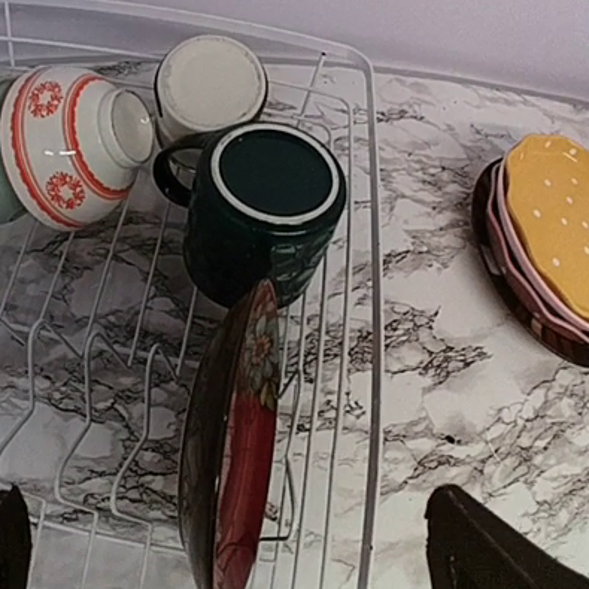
### What planar nudge makes the fingers point straight at the dark teal mug @ (264, 202)? I need it in m.
Move the gripper 0.019 metres right and 0.011 metres up.

### Within 0.02 metres, is the end effector aimed at the dark red floral plate @ (208, 495)? Yes or no?
no

### How far is it, along the gripper's heading, from the fingertips to the dark red floral plate @ (208, 495)? I need it in m.
0.043 metres ahead.

